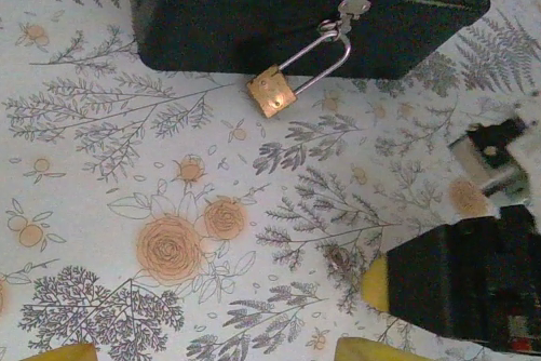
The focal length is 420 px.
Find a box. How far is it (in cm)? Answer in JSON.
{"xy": [292, 2], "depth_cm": 25.0}
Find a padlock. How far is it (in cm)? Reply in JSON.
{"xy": [271, 91], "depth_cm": 29.2}
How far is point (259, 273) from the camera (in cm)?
26.7
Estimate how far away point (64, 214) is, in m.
0.239
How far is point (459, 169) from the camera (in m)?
0.360
